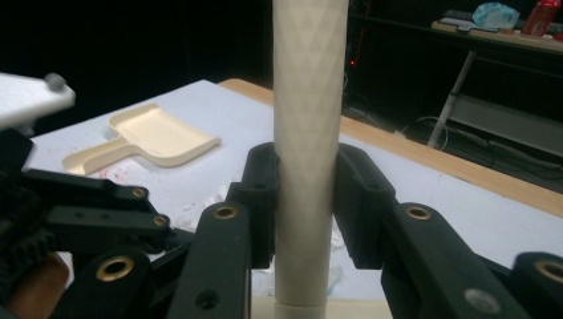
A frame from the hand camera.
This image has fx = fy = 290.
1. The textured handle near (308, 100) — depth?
approximately 85 mm
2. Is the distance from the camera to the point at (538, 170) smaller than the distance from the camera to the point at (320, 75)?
nope
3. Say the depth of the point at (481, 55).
approximately 1341 mm
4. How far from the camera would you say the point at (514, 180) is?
approximately 447 mm
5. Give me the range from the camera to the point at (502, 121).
approximately 1425 mm
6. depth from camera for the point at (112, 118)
approximately 466 mm
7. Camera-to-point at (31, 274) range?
approximately 129 mm
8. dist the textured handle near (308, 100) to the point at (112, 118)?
approximately 476 mm
